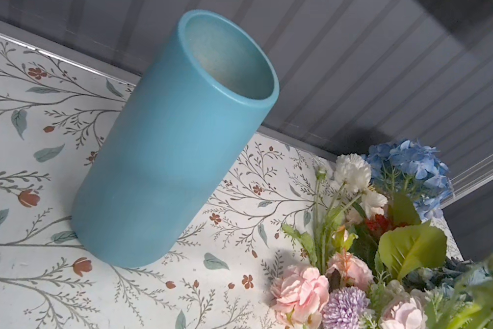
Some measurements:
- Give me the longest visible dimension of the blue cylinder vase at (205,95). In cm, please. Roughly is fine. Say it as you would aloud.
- Twenty-two centimetres
